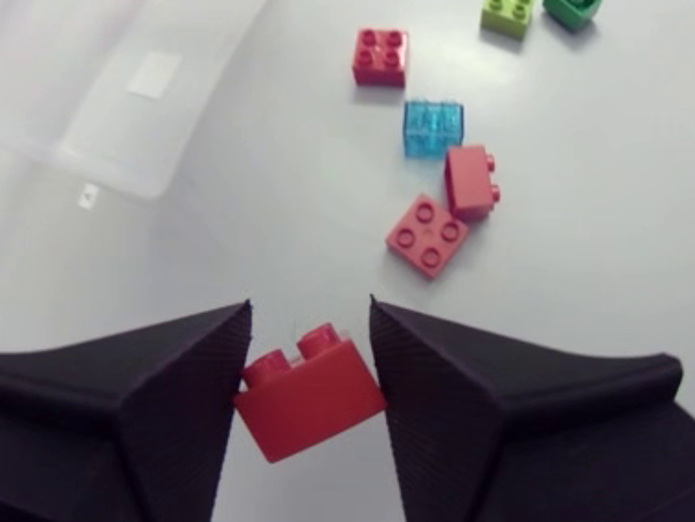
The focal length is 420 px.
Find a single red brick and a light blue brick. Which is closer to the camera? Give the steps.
Single red brick: pixel (379, 54), depth ≈ 23.5 cm
Light blue brick: pixel (431, 127), depth ≈ 20.3 cm
Depths: 20.3 < 23.5
Closer to the camera: light blue brick
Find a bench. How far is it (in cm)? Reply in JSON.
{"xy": [659, 307], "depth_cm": 17.0}
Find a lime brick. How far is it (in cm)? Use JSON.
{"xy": [506, 8], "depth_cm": 22.5}
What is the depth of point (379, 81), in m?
0.25
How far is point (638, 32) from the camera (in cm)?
21.5
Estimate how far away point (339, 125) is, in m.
0.25
